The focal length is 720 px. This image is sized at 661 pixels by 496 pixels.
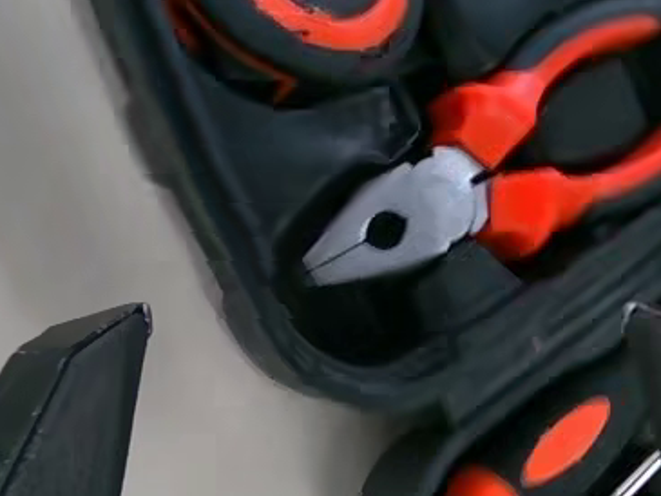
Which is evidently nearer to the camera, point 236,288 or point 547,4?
point 236,288

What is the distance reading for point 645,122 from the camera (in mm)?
201

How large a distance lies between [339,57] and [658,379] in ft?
0.286

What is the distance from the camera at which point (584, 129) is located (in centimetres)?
19.0

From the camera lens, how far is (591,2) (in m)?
0.188

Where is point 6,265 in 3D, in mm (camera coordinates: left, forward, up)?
(59, 128, -3)

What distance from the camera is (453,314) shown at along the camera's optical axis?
16.2 cm

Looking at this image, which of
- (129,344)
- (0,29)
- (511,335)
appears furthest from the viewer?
(511,335)

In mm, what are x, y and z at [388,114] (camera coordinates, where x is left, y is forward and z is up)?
(-13, 159, 29)

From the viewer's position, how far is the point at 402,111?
0.530 feet

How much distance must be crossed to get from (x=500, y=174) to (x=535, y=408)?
56mm

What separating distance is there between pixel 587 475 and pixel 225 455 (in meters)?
0.090

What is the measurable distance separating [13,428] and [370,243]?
9.8 cm

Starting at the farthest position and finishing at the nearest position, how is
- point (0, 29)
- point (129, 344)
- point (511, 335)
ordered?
point (511, 335)
point (0, 29)
point (129, 344)

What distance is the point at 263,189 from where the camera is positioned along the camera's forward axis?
0.461 ft

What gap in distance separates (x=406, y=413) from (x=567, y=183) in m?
0.070

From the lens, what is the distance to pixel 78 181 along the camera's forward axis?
0.443ft

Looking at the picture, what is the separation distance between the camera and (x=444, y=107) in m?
0.169

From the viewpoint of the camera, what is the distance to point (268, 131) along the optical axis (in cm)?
14.2

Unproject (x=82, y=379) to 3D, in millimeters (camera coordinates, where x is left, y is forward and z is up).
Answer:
(27, 77, -14)

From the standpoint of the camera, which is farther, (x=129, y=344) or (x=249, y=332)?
(x=249, y=332)

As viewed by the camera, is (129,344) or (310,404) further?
(310,404)

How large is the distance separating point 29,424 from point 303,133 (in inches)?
3.63
